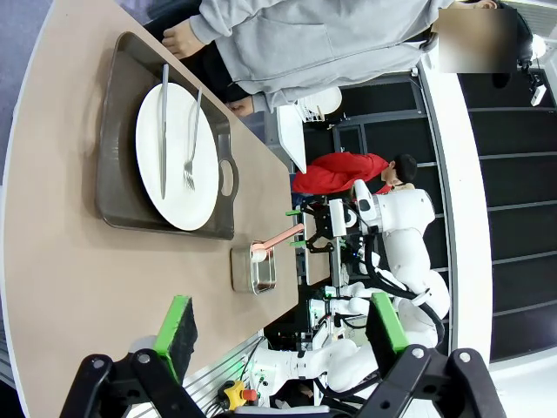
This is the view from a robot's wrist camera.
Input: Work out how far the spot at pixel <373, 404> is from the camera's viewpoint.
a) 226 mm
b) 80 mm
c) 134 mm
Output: b) 80 mm
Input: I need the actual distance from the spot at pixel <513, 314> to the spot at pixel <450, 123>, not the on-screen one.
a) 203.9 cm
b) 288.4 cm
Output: b) 288.4 cm
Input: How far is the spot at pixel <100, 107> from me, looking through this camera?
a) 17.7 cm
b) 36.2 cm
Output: b) 36.2 cm
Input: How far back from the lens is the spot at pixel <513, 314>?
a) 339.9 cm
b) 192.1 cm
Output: a) 339.9 cm
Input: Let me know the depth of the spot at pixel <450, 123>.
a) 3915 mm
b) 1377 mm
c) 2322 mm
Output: a) 3915 mm
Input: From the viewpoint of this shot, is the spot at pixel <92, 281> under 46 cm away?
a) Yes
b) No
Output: a) Yes
